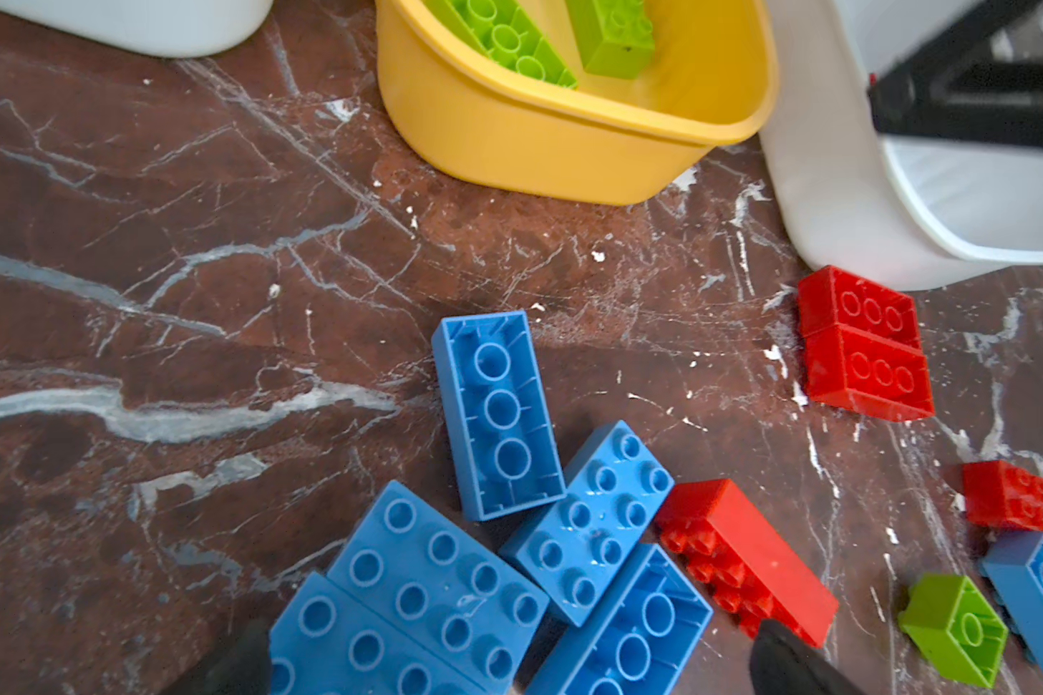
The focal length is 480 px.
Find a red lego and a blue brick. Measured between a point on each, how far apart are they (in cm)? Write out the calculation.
Red lego: pixel (714, 528), depth ≈ 17.4 cm
Blue brick: pixel (600, 689), depth ≈ 15.7 cm
Gap in the image plane ≈ 6.3 cm
Depth gap = 17.4 − 15.7 = 1.7 cm
Distance = √(gap in the image plane² + depth gap²) = √(6.3² + 1.7²) = 6.5 cm
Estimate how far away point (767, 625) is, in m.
0.091
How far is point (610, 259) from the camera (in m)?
0.227
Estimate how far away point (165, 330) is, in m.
0.155
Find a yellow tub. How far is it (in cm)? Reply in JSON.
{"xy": [605, 140], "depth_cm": 17.5}
